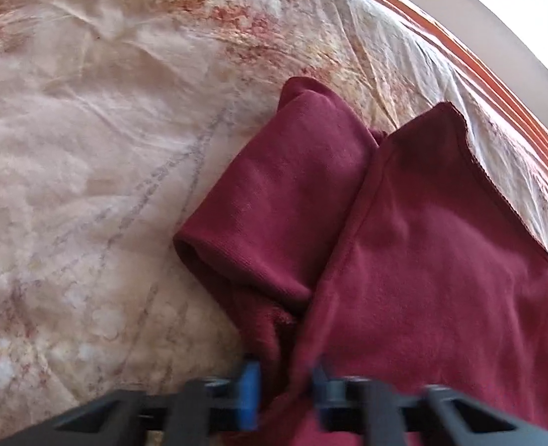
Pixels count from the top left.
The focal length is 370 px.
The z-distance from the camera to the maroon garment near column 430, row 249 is 0.221 m.
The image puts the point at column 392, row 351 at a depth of 0.180 m.
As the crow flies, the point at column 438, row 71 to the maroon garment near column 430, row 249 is 0.260 m.
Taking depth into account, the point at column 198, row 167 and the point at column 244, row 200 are 0.041 m apart.
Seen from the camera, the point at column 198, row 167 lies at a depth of 0.195 m.
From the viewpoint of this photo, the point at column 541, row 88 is 1.934 m away.
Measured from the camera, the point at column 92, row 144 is 0.178 m away.
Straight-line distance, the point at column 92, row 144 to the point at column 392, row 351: 0.195 m.
